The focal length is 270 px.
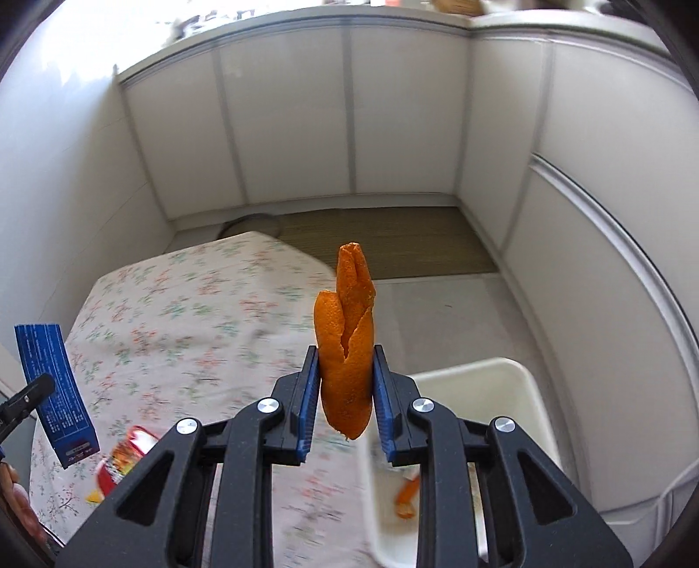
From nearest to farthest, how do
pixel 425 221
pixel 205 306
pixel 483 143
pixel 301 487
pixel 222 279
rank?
pixel 301 487 → pixel 205 306 → pixel 222 279 → pixel 483 143 → pixel 425 221

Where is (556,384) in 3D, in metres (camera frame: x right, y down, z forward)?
(0.503, 0.226, 0.457)

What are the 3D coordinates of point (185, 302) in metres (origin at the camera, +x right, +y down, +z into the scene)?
(-0.255, 0.021, 0.380)

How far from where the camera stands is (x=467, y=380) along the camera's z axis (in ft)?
0.960

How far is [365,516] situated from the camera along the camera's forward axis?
0.187 m

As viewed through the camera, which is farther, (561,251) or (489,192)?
(489,192)

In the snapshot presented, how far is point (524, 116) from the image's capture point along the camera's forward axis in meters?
0.435

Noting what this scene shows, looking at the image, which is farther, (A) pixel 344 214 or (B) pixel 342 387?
(A) pixel 344 214

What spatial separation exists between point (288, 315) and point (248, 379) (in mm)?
120

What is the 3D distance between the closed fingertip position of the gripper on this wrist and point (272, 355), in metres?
0.215

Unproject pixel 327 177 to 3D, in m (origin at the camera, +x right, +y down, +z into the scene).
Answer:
(-0.060, -0.395, 0.893)

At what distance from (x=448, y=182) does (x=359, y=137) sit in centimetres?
37.9

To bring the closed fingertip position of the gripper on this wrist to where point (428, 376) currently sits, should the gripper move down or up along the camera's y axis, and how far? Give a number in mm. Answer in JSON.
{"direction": "down", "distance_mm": 63}

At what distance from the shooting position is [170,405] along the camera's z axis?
0.877 feet

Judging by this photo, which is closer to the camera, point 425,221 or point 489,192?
point 489,192

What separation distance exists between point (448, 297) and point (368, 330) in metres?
0.660

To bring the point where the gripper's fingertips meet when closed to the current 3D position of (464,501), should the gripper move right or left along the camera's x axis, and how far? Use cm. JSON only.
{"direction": "right", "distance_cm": 2.4}

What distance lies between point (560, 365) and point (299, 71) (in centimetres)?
103.6

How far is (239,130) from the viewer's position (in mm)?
730

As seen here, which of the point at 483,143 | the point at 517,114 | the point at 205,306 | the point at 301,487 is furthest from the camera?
the point at 483,143

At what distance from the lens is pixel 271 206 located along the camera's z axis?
98.5 cm

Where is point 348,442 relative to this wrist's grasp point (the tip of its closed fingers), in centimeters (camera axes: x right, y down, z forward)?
(0.4, 12.0, 11.4)

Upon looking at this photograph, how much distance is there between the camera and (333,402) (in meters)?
0.106

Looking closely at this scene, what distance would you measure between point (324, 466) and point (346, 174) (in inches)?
34.71

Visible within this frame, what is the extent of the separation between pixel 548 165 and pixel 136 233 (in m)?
1.258

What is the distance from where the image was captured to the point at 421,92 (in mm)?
664

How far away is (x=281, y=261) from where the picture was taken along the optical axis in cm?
48.8
